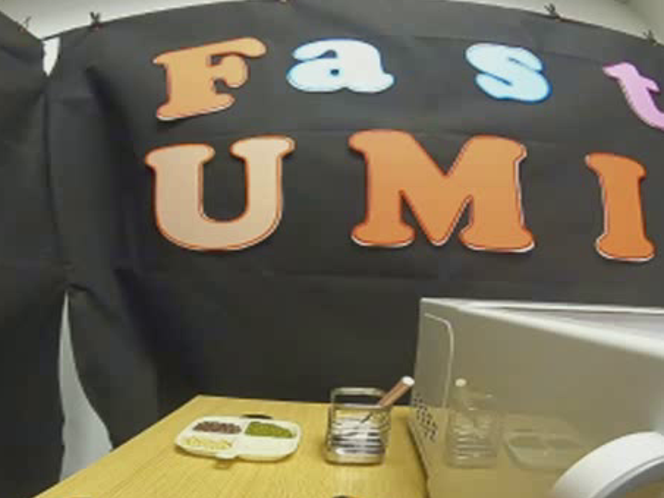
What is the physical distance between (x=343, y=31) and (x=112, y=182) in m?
0.703

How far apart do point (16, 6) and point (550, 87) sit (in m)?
1.611

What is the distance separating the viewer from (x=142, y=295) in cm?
98.2

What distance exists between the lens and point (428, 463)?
475 mm

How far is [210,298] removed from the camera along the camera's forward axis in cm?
94.8

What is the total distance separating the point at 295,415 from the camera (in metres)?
0.759

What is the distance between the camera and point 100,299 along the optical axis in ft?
3.204

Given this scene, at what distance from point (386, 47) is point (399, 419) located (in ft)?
2.924

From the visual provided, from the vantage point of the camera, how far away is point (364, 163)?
0.964 meters

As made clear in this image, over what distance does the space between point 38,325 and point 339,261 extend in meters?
0.665

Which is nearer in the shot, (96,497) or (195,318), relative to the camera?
(96,497)

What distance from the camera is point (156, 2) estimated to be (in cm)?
115.7

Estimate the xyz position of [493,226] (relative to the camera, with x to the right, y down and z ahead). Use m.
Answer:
(0.335, -0.062, 0.933)

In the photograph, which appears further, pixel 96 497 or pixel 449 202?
pixel 449 202

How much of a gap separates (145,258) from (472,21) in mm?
1028

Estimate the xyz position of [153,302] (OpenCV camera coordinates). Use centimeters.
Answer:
(-39.2, 13.0, 97.2)

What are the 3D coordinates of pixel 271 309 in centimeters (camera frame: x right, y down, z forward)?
(-12.1, 14.0, 94.2)

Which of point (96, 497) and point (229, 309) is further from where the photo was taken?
point (229, 309)

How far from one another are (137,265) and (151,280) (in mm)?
59

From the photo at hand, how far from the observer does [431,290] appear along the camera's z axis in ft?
3.069

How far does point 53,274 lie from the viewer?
92.4cm
